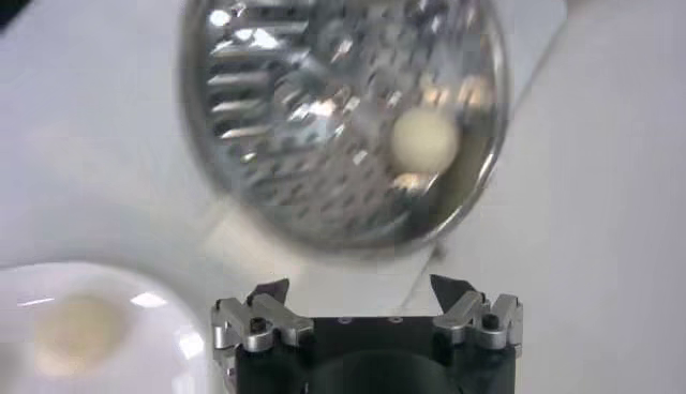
When the point at (666, 66) and the point at (542, 359) are compared by camera distance, the farther is the point at (542, 359).
The straight-line distance between the point at (109, 129) and the point at (5, 171) is 10.3 cm.
The estimated depth of the point at (563, 148) from the camera is 57.3 cm.
The distance from the point at (563, 148) to the point at (542, 359) is 36.7 cm.
The camera sees the point at (109, 129) at a depth of 39.2 cm.
The distance from the camera to the point at (448, 358) comes out to 14.2 cm.
Of the point at (483, 253) and the point at (5, 171), the one in front from the camera's view is the point at (5, 171).
The point at (448, 358) lies at a distance from the point at (483, 253) of about 48.1 cm.
